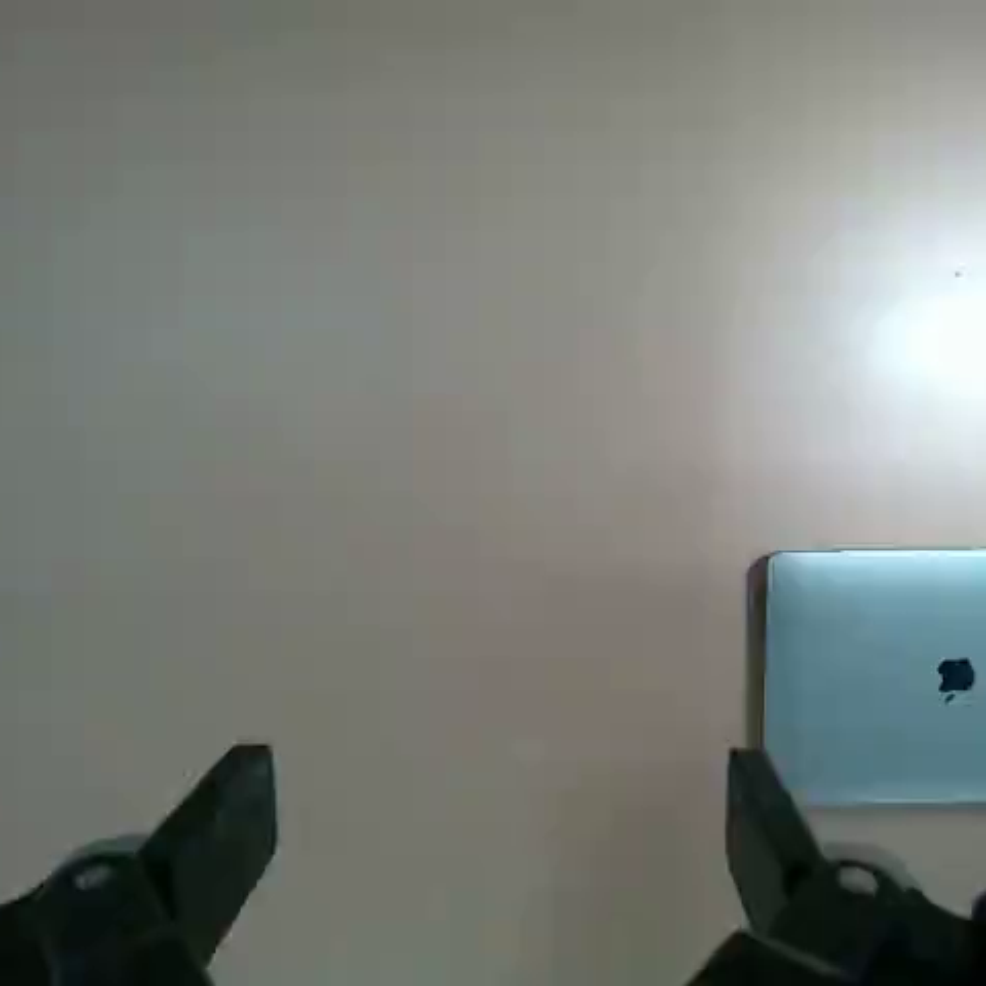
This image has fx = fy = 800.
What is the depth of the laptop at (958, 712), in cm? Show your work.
Actual size ≈ 20.7 cm
Opposite edges: (957, 552), (959, 803)
Size in pixels = sqrt((959 - 957)^2 + (803 - 552)^2) = 251 px
Depth = focal length * actual size / size in pixels = 800 * 20.7 / 251 = 66.0 cm
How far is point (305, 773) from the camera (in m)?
0.652
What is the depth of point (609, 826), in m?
0.658
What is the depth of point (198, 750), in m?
0.651
